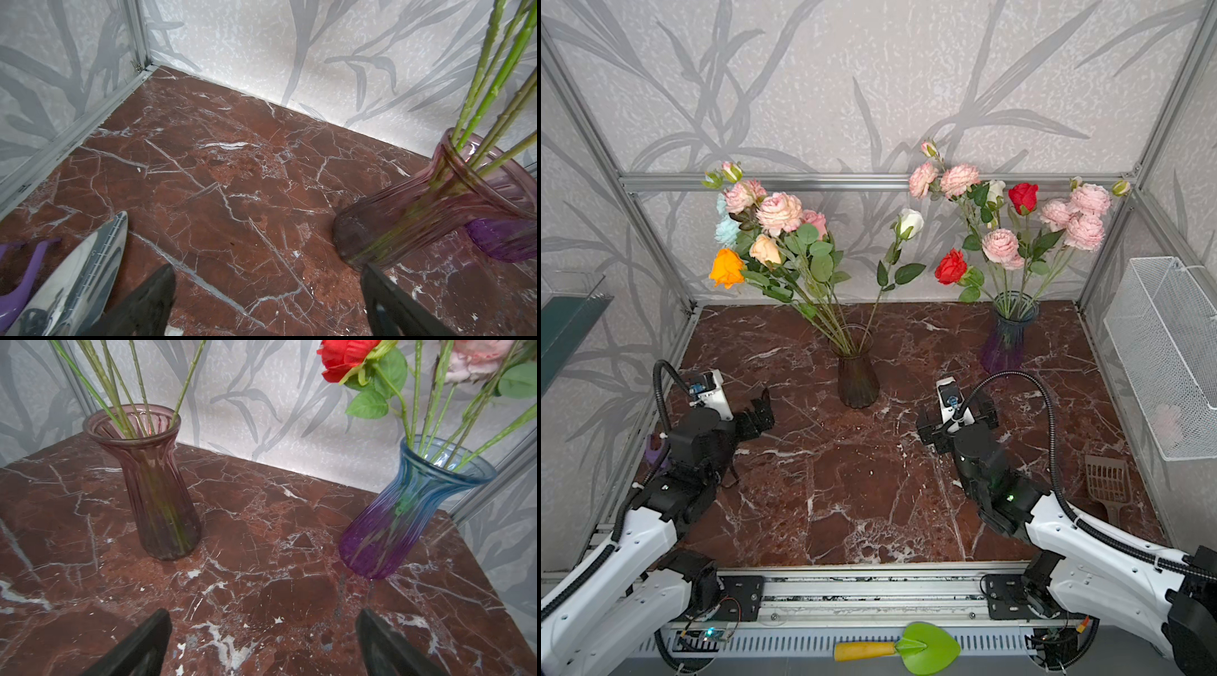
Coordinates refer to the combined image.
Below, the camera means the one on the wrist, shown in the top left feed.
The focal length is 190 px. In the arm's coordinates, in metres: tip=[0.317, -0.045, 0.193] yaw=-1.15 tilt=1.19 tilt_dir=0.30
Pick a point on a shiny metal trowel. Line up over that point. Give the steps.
Shiny metal trowel: at (78, 280)
Where the gripper would land: (222, 313)
Error right in the image ≈ -0.153 m
Error up in the image ≈ 0.023 m
Image right, in the arm's axes = (cos(yaw), sin(yaw)) = (cos(-1.15), sin(-1.15)) = (0.408, -0.913)
Image up, in the arm's axes = (-sin(yaw), cos(yaw)) = (0.913, 0.408)
Move = error right * image right + error up * image up = -0.153 * (0.408, -0.913) + 0.023 * (0.913, 0.408) = (-0.041, 0.149) m
Target = tip + move = (0.317, -0.045) + (-0.041, 0.149) = (0.276, 0.104) m
Length of the move = sqrt((-0.041)^2 + 0.149^2) = 0.155 m
Lined up to begin with (within 0.02 m)? 0.155 >= 0.02, so no
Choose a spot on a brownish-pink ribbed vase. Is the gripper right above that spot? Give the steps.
Brownish-pink ribbed vase: at (406, 209)
Where the gripper would land: (222, 313)
Error right in the image ≈ 0.187 m
Error up in the image ≈ 0.084 m
Image right, in the arm's axes = (cos(yaw), sin(yaw)) = (cos(-1.15), sin(-1.15)) = (0.408, -0.913)
Image up, in the arm's axes = (-sin(yaw), cos(yaw)) = (0.913, 0.408)
Move = error right * image right + error up * image up = 0.187 * (0.408, -0.913) + 0.084 * (0.913, 0.408) = (0.153, -0.136) m
Target = tip + move = (0.317, -0.045) + (0.153, -0.136) = (0.470, -0.181) m
Length of the move = sqrt(0.153^2 + (-0.136)^2) = 0.205 m
Lined up (within 0.02 m)? 0.205 >= 0.02, so no
